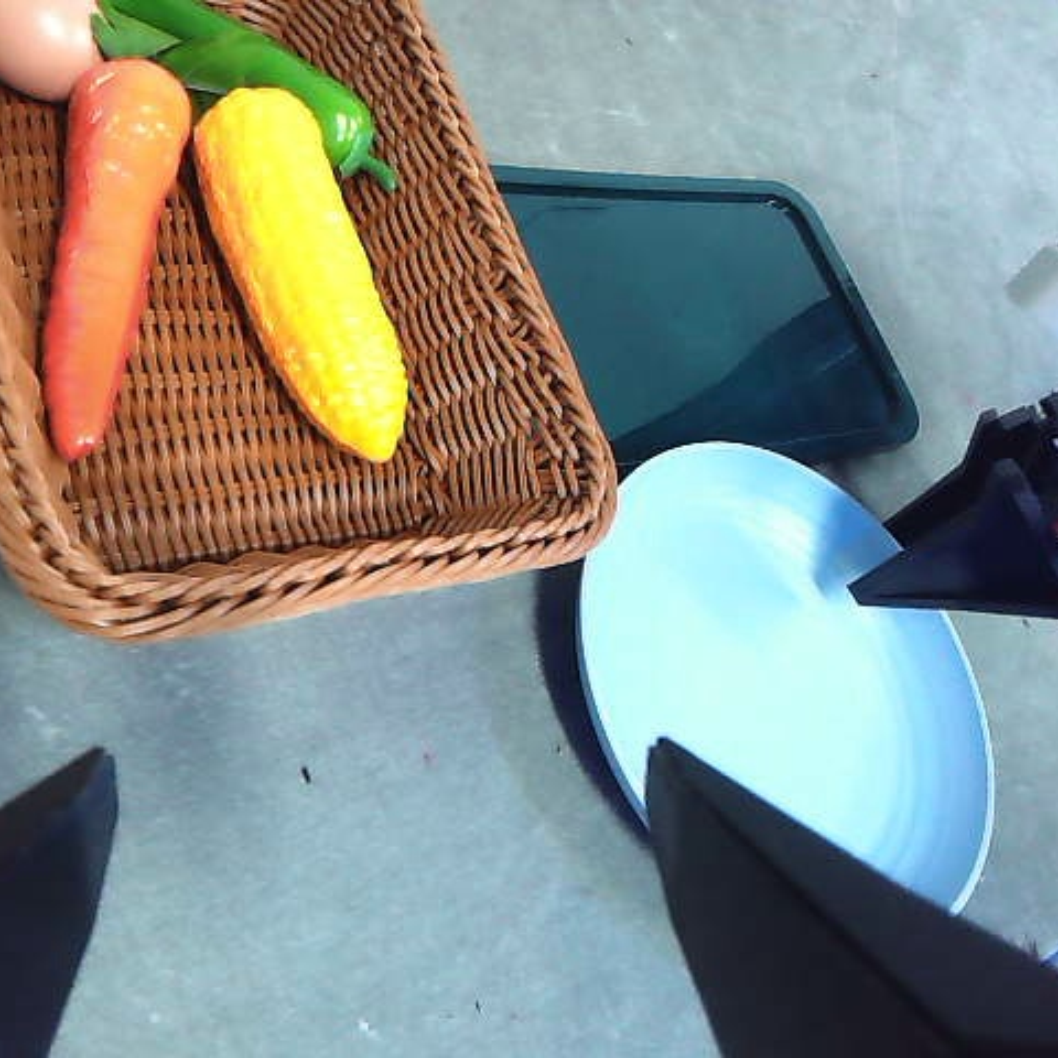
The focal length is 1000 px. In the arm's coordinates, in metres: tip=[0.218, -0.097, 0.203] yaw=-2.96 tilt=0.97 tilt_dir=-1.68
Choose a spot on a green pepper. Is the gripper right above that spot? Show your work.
Green pepper: pixel (254, 69)
Going straight down, the gripper lands at: (127, 978)
Gap right in the image ≈ -0.005 m, ignoring height (the point only appears right of the landing spot because of the viewpoint)
Gap up in the image ≈ 0.299 m
Image right, in the arm's axes = (cos(yaw), sin(yaw)) = (cos(-2.96), sin(-2.96)) = (-0.984, -0.181)
Image up, in the arm's axes = (-sin(yaw), cos(yaw)) = (0.181, -0.984)
Move = gap right · image right + gap up · image up = -0.005 · (-0.984, -0.181) + 0.299 · (0.181, -0.984) = (0.059, -0.293) m
Target = tip + move = (0.218, -0.097) + (0.059, -0.293) = (0.277, -0.390) m
Length of the move = √(0.059² + (-0.293)²) = 0.299 m
Lined up (within 0.02 m)? 0.299 ≥ 0.02, so no
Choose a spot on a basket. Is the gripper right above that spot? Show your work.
Basket: pixel (16, 474)
Going straight down, the gripper lands at: (127, 978)
Gap right in the image ≈ -0.053 m
Gap up in the image ≈ 0.102 m
Image right, in the arm's axes = (cos(yaw), sin(yaw)) = (cos(-2.96), sin(-2.96)) = (-0.984, -0.181)
Image up, in the arm's axes = (-sin(yaw), cos(yaw)) = (0.181, -0.984)
Move = gap right · image right + gap up · image up = -0.053 · (-0.984, -0.181) + 0.102 · (0.181, -0.984) = (0.071, -0.091) m
Target = tip + move = (0.218, -0.097) + (0.071, -0.091) = (0.289, -0.188) m
Length of the move = √(0.071² + (-0.091)²) = 0.115 m
Lined up (within 0.02 m)? 0.115 ≥ 0.02, so no
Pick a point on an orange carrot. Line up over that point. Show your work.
Orange carrot: pixel (106, 243)
Going straight down, the gripper lands at: (127, 978)
Gap right in the image ≈ -0.043 m
Gap up in the image ≈ 0.201 m
Image right, in the arm's axes = (cos(yaw), sin(yaw)) = (cos(-2.96), sin(-2.96)) = (-0.984, -0.181)
Image up, in the arm's axes = (-sin(yaw), cos(yaw)) = (0.181, -0.984)
Move = gap right · image right + gap up · image up = -0.043 · (-0.984, -0.181) + 0.201 · (0.181, -0.984) = (0.079, -0.190) m
Target = tip + move = (0.218, -0.097) + (0.079, -0.190) = (0.297, -0.287) m
Length of the move = √(0.079² + (-0.190)²) = 0.206 m
Already lined up (within 0.02 m)? 0.206 ≥ 0.02, so no
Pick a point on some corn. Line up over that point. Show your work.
Corn: pixel (298, 265)
Going straight down, the gripper lands at: (127, 978)
Gap right in the image ≈ 0.015 m
Gap up in the image ≈ 0.205 m
Image right, in the arm's axes = (cos(yaw), sin(yaw)) = (cos(-2.96), sin(-2.96)) = (-0.984, -0.181)
Image up, in the arm's axes = (-sin(yaw), cos(yaw)) = (0.181, -0.984)
Move = gap right · image right + gap up · image up = 0.015 · (-0.984, -0.181) + 0.205 · (0.181, -0.984) = (0.022, -0.204) m
Target = tip + move = (0.218, -0.097) + (0.022, -0.204) = (0.240, -0.301) m
Length of the move = √(0.022² + (-0.204)²) = 0.205 m
Already lined up (within 0.02 m)? 0.205 ≥ 0.02, so no
